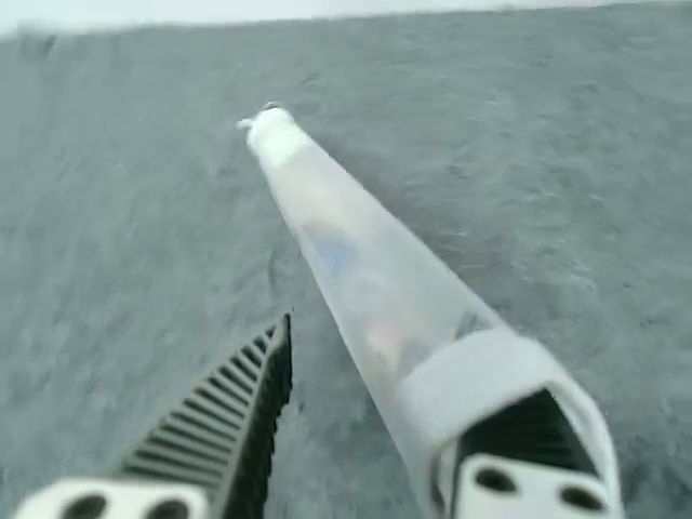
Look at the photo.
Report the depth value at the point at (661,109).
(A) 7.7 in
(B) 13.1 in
(B)
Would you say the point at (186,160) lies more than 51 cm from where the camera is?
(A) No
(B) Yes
(A)
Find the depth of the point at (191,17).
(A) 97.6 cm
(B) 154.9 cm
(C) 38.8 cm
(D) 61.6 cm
(C)
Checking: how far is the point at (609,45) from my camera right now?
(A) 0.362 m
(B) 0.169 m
(A)
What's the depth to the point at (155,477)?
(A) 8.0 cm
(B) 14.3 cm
(A)
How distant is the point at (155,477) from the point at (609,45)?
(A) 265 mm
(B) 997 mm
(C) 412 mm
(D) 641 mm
(C)
